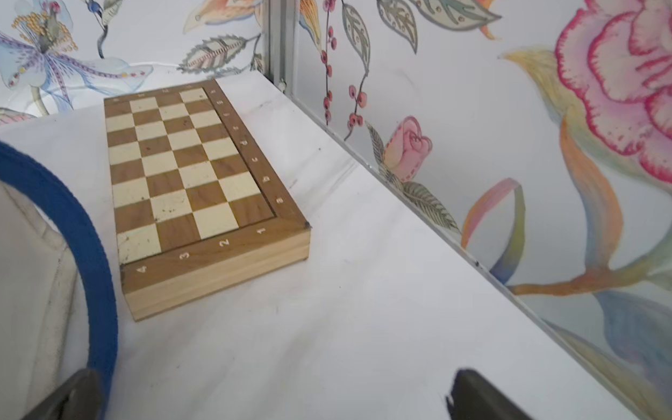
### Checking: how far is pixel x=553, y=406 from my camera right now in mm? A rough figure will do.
221

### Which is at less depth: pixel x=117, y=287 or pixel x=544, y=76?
pixel x=117, y=287

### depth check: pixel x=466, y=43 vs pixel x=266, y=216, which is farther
pixel x=466, y=43

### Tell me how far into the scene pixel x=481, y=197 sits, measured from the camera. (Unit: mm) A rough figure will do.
333

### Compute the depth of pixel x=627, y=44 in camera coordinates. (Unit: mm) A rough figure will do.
225

